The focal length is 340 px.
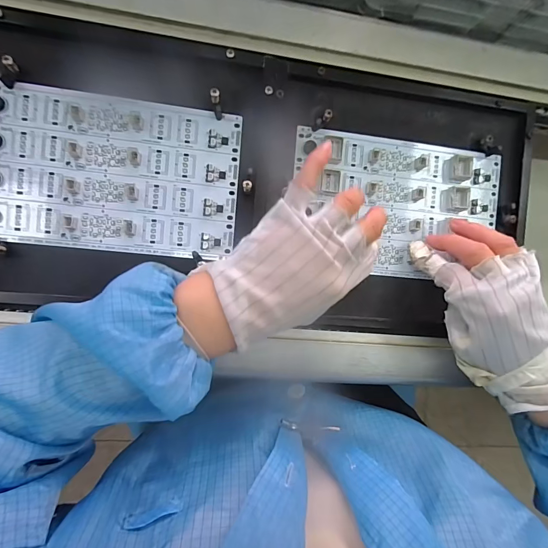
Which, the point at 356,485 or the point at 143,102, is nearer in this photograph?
the point at 356,485

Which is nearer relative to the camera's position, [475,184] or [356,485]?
[356,485]

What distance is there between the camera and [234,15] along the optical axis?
0.304 m

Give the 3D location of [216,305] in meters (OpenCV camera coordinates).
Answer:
(-0.038, 0.021, 0.216)

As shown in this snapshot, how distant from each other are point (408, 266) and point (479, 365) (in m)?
0.106

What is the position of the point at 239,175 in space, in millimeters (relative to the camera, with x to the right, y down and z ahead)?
(-32, -87, 309)

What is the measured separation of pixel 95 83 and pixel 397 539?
1.316ft

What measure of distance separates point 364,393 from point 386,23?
17.81 inches

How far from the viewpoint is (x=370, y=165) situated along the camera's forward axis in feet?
1.081

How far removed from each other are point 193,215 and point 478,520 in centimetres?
31.3

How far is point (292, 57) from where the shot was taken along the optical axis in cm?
31.1

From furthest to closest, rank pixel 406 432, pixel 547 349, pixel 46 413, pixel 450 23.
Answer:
pixel 450 23
pixel 406 432
pixel 547 349
pixel 46 413

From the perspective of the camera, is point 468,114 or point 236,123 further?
point 468,114

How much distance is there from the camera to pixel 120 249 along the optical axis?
0.289m

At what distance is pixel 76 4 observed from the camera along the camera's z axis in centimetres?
28.7

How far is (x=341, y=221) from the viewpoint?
0.238m

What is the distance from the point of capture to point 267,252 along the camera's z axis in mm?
233

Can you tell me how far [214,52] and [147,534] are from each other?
363 mm

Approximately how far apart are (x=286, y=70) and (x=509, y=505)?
39.7cm

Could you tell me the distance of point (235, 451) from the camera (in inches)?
9.57

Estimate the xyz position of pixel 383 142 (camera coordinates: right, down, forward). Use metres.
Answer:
(0.104, -0.123, 0.332)

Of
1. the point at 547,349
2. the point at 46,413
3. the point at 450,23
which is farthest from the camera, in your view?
the point at 450,23

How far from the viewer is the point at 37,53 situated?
0.933ft
